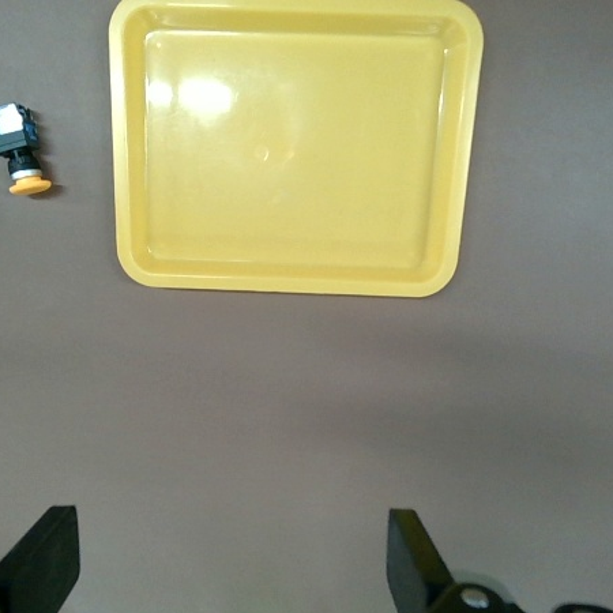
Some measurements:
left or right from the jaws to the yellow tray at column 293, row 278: right
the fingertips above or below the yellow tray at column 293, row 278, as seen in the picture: below
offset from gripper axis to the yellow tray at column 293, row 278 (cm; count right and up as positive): (3.5, 6.7)
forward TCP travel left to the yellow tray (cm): 37.8
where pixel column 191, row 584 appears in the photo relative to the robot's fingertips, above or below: below
